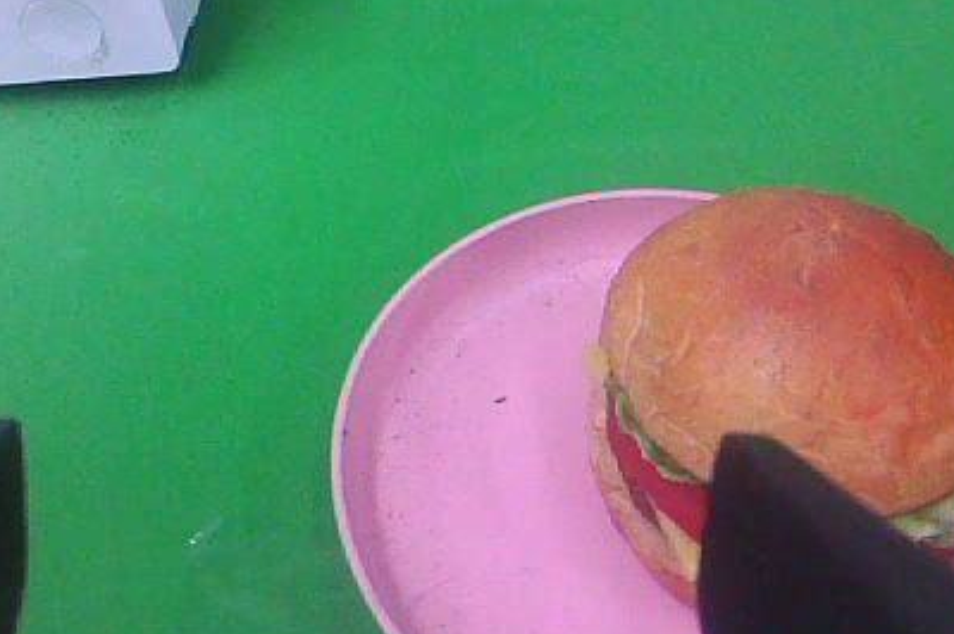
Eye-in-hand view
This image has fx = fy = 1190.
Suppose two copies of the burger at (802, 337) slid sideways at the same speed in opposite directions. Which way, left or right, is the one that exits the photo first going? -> right
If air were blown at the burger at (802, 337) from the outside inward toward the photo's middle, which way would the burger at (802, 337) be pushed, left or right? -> left
